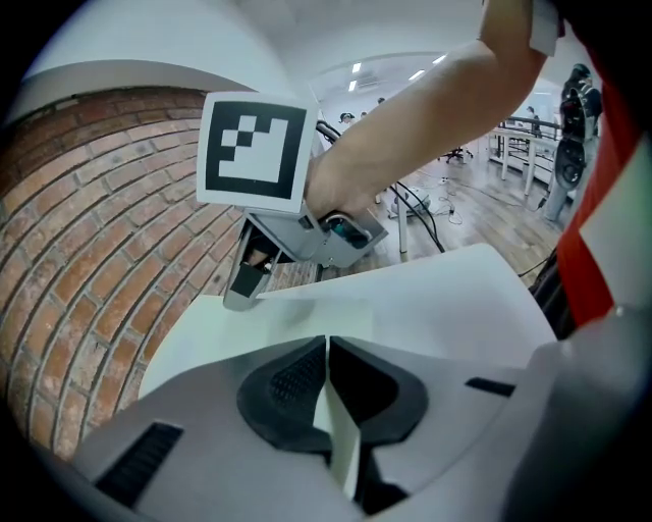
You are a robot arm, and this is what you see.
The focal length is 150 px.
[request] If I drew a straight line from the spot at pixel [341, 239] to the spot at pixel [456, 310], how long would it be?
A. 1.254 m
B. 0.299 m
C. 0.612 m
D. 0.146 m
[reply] D. 0.146 m
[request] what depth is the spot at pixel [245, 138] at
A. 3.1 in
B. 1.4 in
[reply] A. 3.1 in
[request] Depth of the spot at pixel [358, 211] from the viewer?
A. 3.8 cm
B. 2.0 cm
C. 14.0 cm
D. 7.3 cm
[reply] C. 14.0 cm
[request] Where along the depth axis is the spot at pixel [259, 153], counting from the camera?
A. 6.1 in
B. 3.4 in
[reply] B. 3.4 in
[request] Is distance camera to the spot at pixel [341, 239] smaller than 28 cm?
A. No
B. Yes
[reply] B. Yes
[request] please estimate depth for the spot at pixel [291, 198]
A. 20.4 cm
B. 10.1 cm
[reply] B. 10.1 cm
